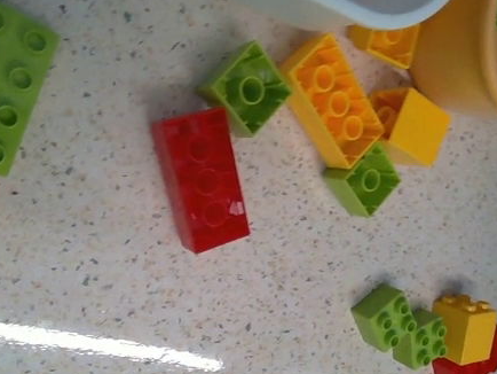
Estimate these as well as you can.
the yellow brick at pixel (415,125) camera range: 24.7 cm
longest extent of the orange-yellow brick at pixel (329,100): 6.7 cm
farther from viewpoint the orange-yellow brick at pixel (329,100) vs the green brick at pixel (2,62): the orange-yellow brick
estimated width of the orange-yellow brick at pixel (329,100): 3.6 cm
